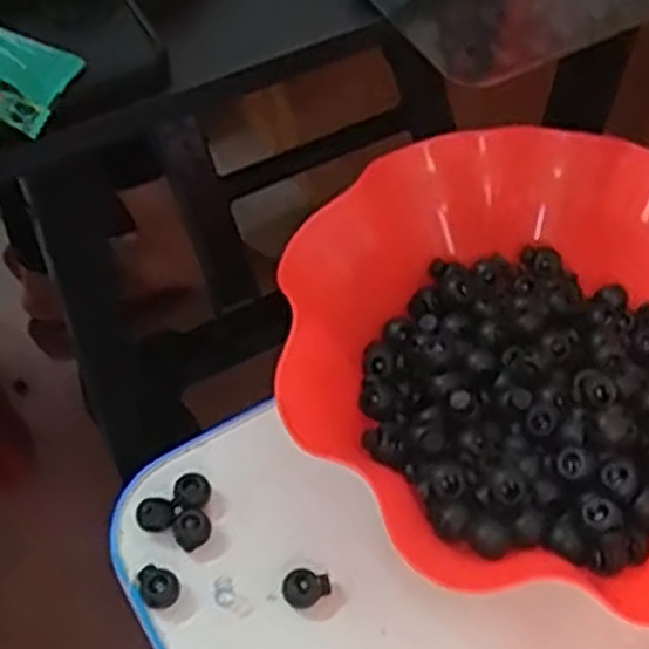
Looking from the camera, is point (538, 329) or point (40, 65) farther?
point (538, 329)

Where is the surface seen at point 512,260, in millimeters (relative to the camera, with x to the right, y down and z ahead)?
(92, -31, 457)

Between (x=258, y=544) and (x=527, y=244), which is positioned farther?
(x=527, y=244)

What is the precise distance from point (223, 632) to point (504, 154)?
25.1cm

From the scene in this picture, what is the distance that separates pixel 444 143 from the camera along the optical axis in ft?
1.439

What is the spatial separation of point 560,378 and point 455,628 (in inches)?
4.52

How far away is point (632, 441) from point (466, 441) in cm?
6.6

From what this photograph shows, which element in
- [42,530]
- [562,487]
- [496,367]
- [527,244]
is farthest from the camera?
[42,530]

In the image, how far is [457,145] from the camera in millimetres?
441

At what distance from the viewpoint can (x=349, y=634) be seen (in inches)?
14.51

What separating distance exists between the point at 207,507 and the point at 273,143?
0.274 metres

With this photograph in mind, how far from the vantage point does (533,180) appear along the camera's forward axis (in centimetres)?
44.7

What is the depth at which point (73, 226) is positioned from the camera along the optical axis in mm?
1038

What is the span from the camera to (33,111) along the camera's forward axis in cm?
35.9

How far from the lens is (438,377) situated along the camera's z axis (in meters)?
0.396

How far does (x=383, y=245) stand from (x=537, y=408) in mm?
108

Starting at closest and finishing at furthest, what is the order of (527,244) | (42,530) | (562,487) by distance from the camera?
(562,487) < (527,244) < (42,530)

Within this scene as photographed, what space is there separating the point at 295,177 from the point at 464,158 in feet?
0.579

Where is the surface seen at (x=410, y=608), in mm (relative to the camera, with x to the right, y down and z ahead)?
(35, 115, 374)

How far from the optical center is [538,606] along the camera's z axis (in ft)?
1.244

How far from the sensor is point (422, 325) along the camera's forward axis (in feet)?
1.414

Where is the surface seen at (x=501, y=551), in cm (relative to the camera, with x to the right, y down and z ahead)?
(6.5, 8.3, 33.9)

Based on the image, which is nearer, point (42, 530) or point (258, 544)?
point (258, 544)
